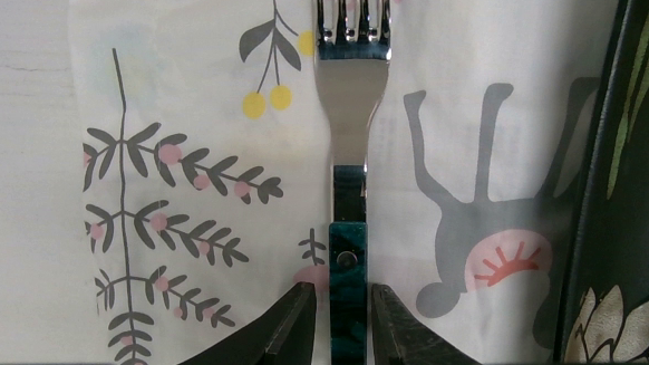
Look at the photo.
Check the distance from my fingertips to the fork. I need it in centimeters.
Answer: 7.6 centimeters
